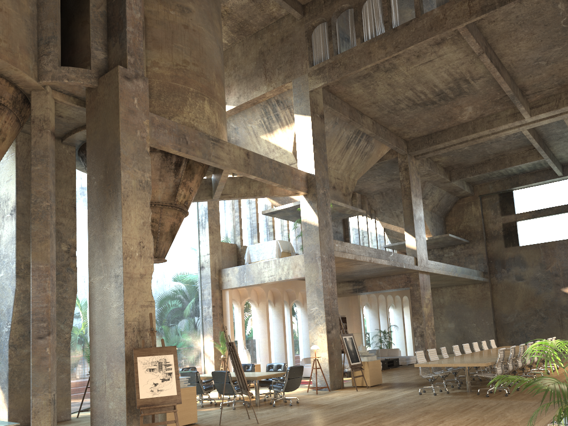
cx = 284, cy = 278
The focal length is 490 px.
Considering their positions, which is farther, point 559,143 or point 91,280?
point 559,143

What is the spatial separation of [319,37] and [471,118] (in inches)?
283

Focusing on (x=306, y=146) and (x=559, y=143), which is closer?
(x=306, y=146)

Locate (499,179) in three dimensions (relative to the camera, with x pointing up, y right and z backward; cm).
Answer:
(544, 1177, -2664)

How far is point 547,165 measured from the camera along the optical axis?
971 inches

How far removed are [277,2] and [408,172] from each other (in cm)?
894

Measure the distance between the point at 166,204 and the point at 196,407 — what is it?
4.93m

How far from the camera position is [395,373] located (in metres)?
17.8

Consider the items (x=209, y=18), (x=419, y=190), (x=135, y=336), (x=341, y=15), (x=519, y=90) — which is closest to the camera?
(x=135, y=336)

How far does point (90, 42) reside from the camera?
8964 mm

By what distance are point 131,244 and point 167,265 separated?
52337 mm

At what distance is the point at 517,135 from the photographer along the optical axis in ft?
67.2

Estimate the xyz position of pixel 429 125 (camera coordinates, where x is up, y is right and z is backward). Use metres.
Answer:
(5.96, 5.66, -18.97)

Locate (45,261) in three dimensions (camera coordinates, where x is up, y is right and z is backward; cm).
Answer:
(31, -421, -860)

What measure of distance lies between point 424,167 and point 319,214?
10.2m

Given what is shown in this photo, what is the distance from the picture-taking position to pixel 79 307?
43165 millimetres

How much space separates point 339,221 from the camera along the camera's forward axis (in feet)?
79.4

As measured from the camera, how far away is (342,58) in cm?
1386

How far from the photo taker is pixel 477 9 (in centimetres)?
1154

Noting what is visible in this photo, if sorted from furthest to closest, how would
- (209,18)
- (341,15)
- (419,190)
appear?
(419,190)
(341,15)
(209,18)

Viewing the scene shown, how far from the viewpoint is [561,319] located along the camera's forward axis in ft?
81.5

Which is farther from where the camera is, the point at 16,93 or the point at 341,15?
the point at 341,15

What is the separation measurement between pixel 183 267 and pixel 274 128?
45.5 meters
